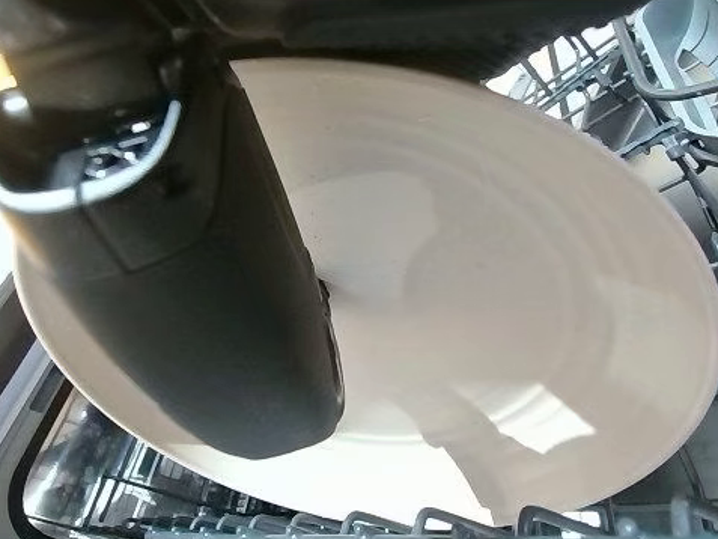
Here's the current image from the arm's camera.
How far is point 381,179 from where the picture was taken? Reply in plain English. The range from the camera to point 381,179 is 4.5 in.
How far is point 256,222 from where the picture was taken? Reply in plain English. The range from the camera to point 256,222 is 2.4 in.
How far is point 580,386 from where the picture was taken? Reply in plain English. The range from the camera to point 580,386 is 6.0 in.
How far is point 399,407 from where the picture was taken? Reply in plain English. The range from the camera to point 399,407 is 7.3 in.
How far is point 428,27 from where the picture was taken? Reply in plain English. The range from the camera to point 428,27 is 2.2 in.
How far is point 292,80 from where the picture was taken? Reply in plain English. The range from the camera to point 292,80 is 3.0 in.
